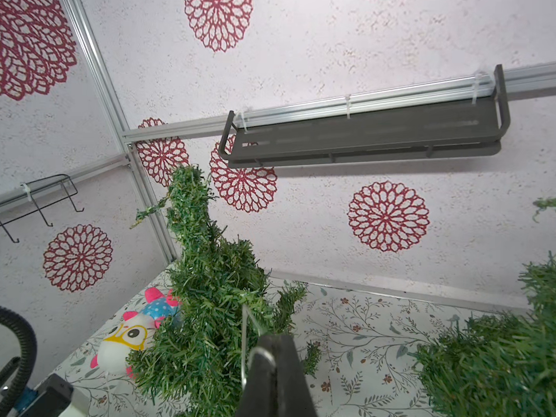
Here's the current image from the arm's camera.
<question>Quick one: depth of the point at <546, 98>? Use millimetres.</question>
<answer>403 millimeters</answer>
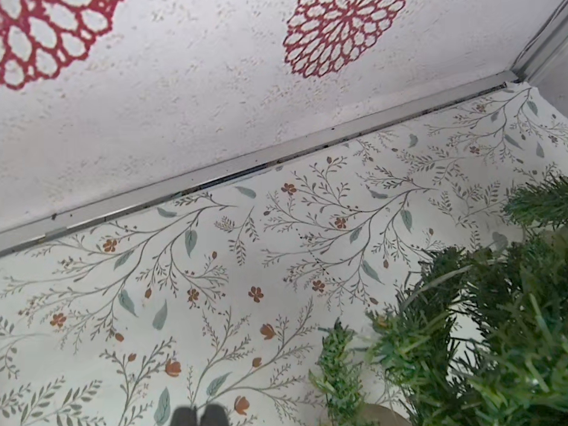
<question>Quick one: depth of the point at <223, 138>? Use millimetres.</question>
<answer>521 millimeters</answer>
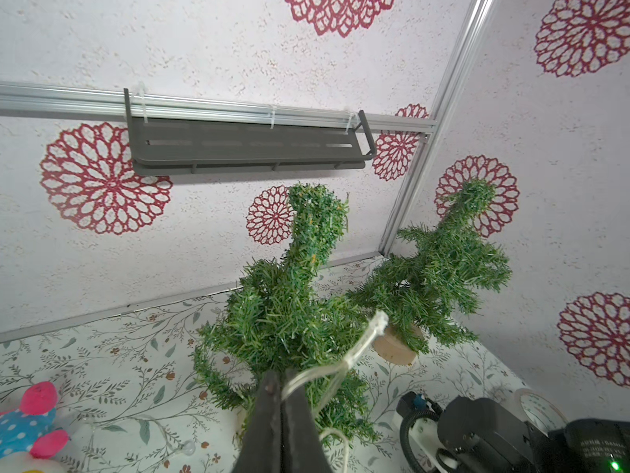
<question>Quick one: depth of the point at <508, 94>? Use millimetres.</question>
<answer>682 millimeters</answer>
